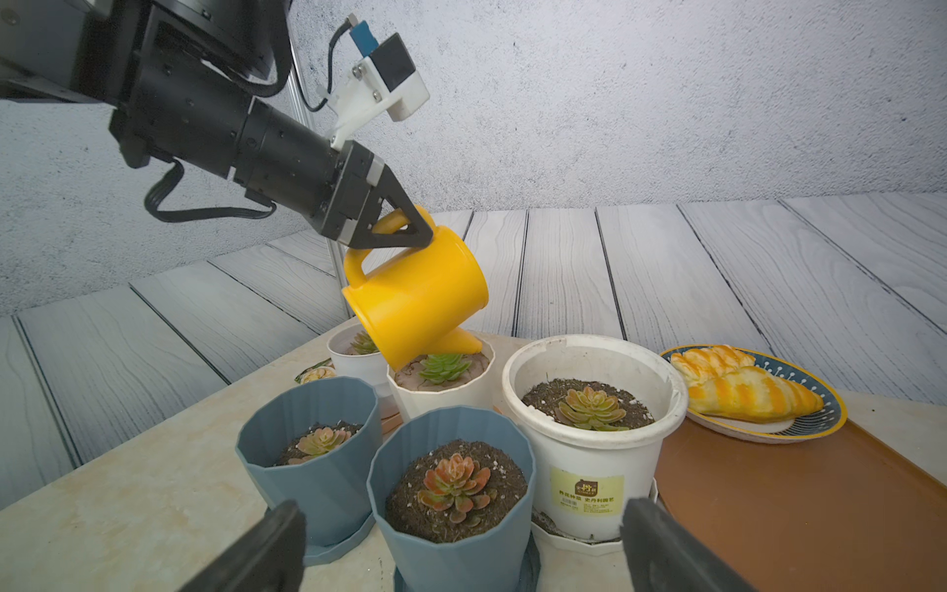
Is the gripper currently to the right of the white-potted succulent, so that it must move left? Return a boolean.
True
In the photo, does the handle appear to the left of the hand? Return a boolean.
True
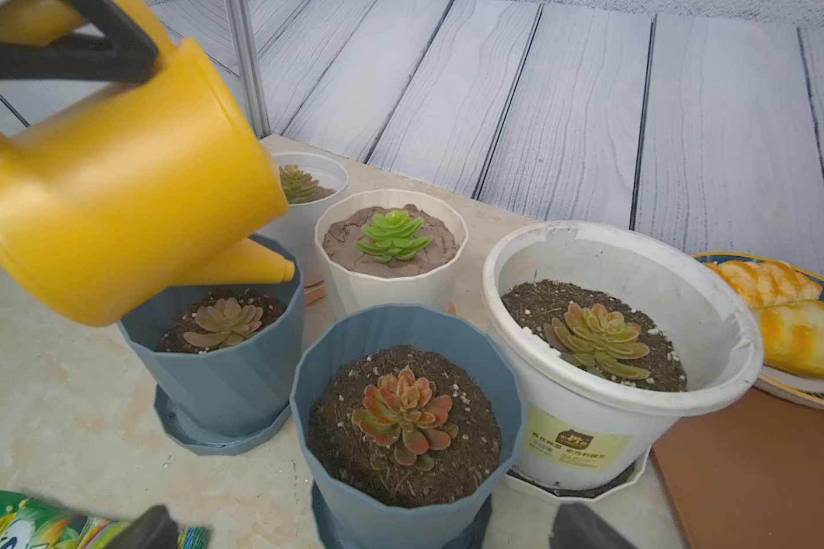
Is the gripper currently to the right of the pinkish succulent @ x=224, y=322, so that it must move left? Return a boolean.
True
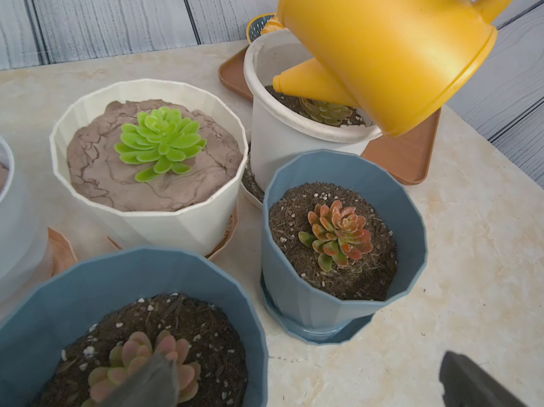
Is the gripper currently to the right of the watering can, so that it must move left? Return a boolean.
False
